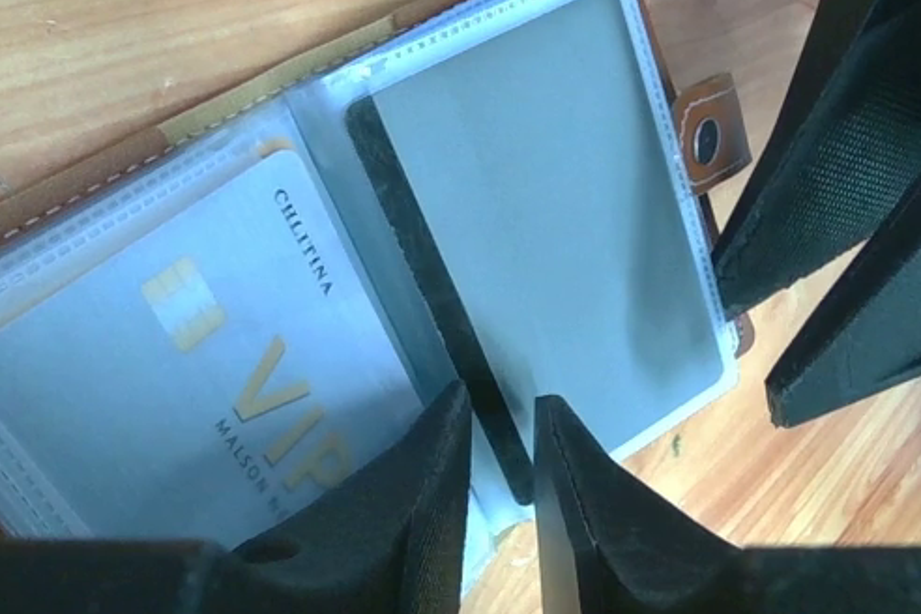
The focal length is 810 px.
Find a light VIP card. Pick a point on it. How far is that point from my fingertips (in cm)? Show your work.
Where the fingertips would meet: at (497, 406), depth ≈ 14.9 cm
Light VIP card: at (191, 386), depth ≈ 11.3 cm
Ahead = object depth − fingertip depth = 11.3 − 14.9 = -3.6 cm
Right of the fingertips ≈ -4.3 cm
Down from the fingertips ≈ -0.7 cm
Distance = √(ahead² + right² + down²) = √((-3.6)² + (-4.3)² + (-0.7)²) = 5.7 cm
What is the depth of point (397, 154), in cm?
13.3
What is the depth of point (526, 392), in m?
0.154
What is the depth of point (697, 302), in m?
0.166
